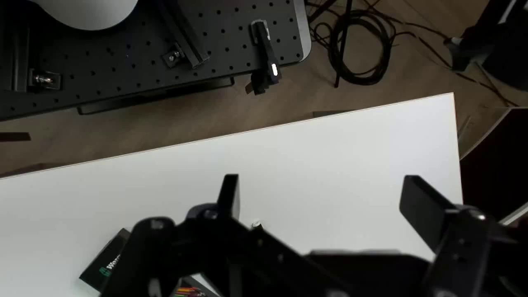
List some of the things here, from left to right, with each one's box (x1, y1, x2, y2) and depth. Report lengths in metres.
1. black perforated metal board: [0, 0, 303, 120], 0.477 m
2. black clamp: [245, 20, 282, 95], 0.511 m
3. coiled black cable: [310, 0, 519, 106], 1.430 m

